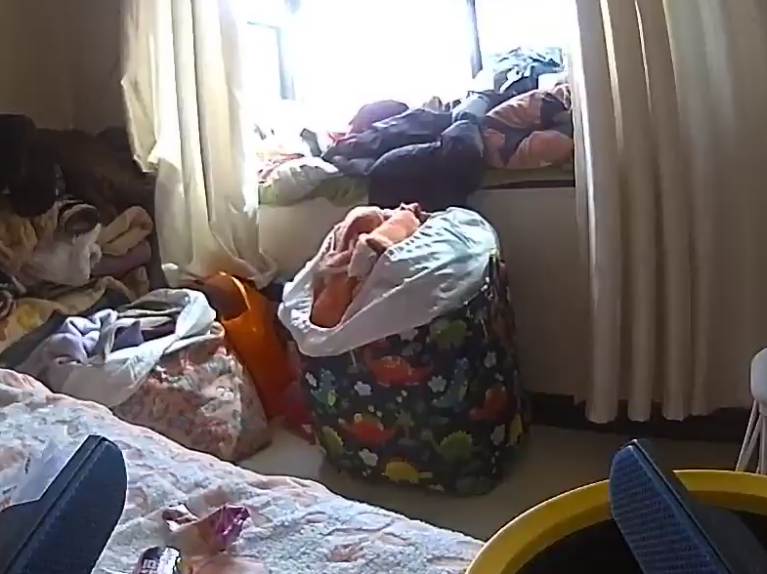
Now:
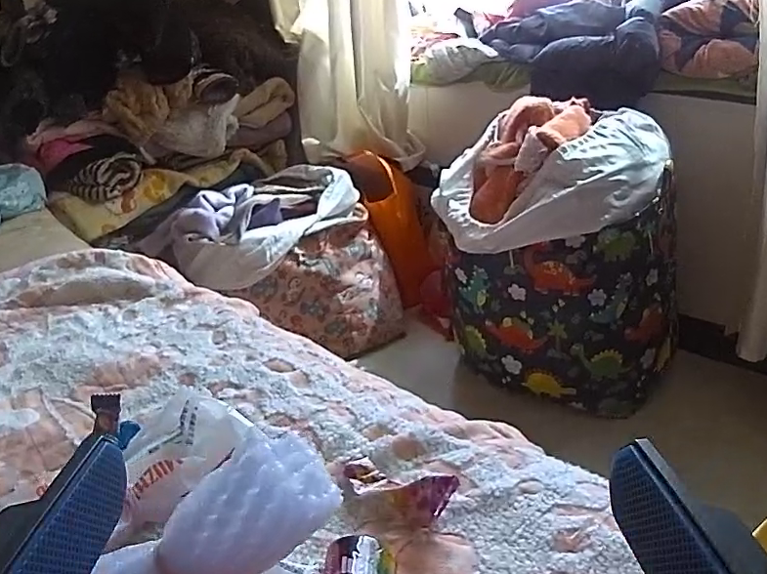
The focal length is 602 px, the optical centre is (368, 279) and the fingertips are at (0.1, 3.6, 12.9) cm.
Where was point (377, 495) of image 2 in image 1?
[187, 530]
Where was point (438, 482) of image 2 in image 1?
[229, 512]
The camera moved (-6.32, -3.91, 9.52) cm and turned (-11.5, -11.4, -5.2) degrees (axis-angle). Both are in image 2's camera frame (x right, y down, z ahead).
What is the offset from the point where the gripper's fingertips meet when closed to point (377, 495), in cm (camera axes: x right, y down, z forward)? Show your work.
Match in image 1: (187, 530)
Lens distortion: too large to triangulate
Depth by eye ~ 32.9 cm
Right of the camera ~ 0.5 cm
Down from the camera ~ 12.4 cm
From the fingertips = (right, down, depth) - fingertips = (0.5, 12.4, 32.9) - (0.1, 3.6, 12.9) = (0.4, 8.8, 20.0) cm
Between the fingers? no
